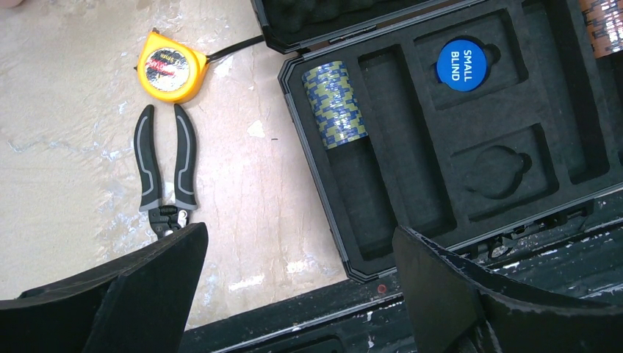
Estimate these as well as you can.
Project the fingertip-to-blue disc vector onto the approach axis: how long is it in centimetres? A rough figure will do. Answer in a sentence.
The blue disc lies ahead of the gripper tips, along the gripper axis, by 20cm.
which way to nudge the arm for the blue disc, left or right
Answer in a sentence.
Relative to the gripper, the blue disc is on the right.
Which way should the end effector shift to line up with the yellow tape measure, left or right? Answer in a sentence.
Compared with the jaws, the yellow tape measure is off to the left.
